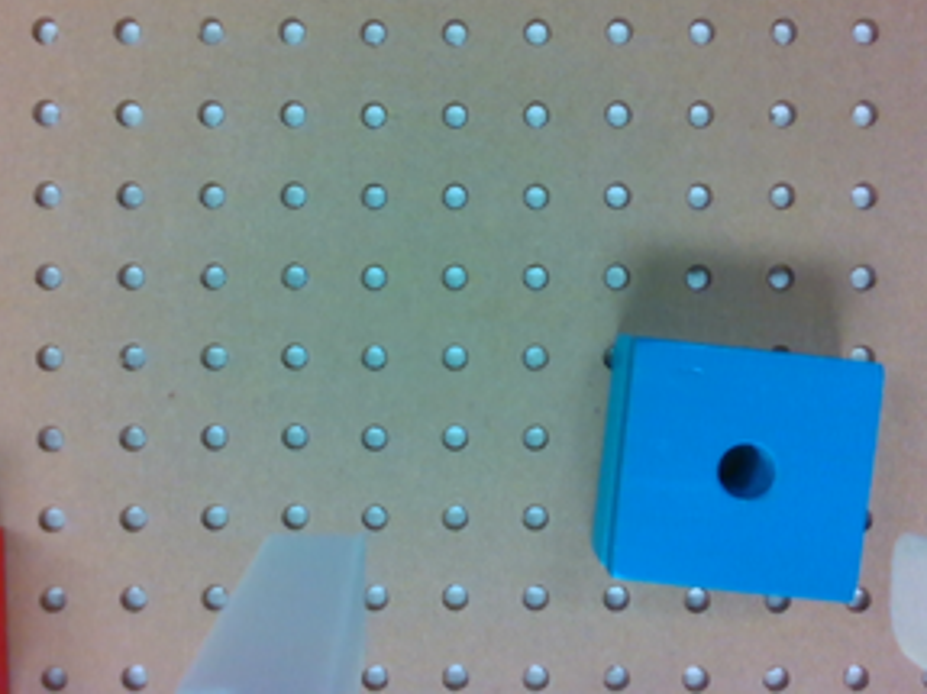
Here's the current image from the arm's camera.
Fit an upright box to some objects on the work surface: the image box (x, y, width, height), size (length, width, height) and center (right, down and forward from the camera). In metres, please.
- blue block: [594, 336, 291, 268]; [0.073, 0.069, 0.031]; [0.078, 0.034, 0.304] m

